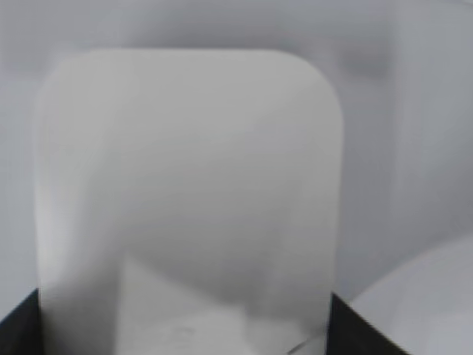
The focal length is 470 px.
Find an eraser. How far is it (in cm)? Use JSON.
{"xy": [187, 242], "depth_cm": 9.5}
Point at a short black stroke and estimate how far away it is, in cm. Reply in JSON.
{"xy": [299, 345], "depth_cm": 10.0}
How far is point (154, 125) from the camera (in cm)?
9.1
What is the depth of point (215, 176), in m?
0.093
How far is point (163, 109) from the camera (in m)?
0.091
